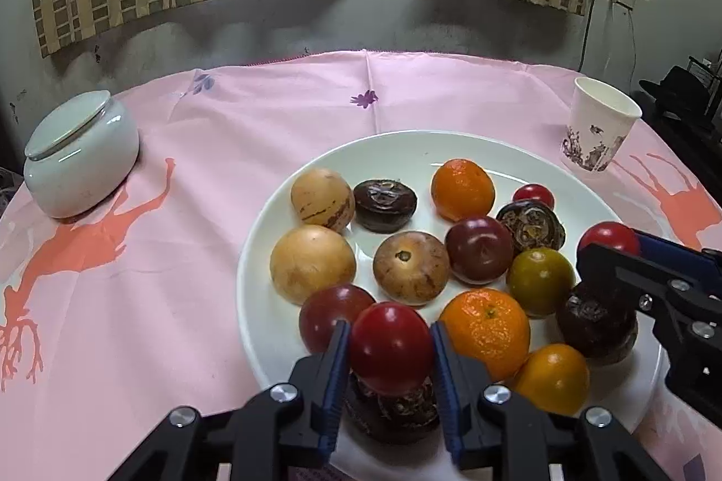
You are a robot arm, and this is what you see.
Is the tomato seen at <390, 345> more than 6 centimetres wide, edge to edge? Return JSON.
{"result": false}
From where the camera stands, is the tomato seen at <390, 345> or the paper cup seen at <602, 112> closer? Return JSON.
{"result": "tomato"}
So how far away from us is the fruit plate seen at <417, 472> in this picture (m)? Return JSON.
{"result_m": 0.115}
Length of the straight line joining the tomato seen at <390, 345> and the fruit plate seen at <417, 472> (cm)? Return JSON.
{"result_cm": 6.5}
